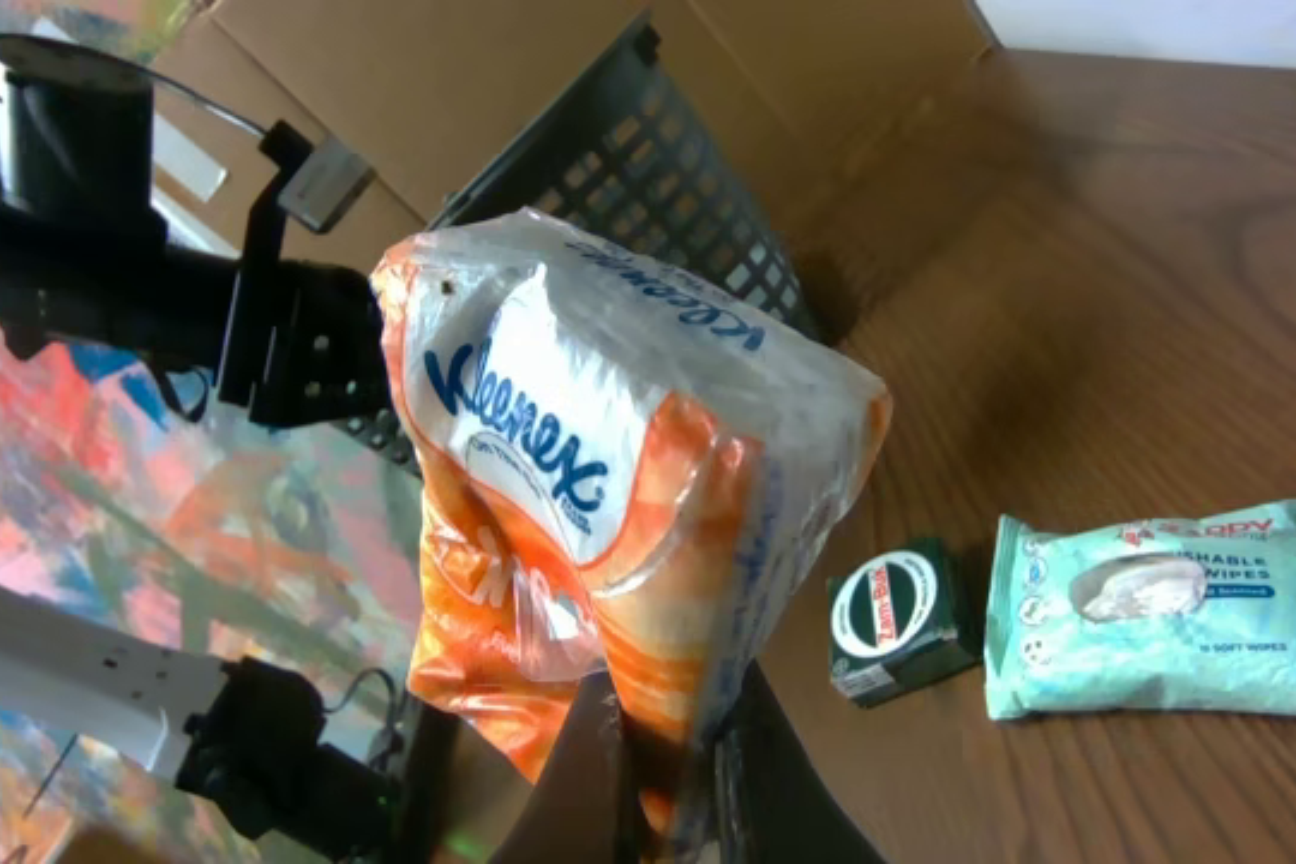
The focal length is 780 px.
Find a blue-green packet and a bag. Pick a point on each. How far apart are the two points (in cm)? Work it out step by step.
Blue-green packet: at (1213, 613), depth ≈ 24.3 cm
Bag: at (646, 433), depth ≈ 7.8 cm
Offset across the image ≈ 18.7 cm
Depth offset = 24.3 - 7.8 = 16.5 cm
Distance = sqrt(offset across the image^2 + depth offset^2) = sqrt(18.7^2 + 16.5^2) = 24.9 cm
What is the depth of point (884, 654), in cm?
33.6
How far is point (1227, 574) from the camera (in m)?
0.248
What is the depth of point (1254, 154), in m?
0.422
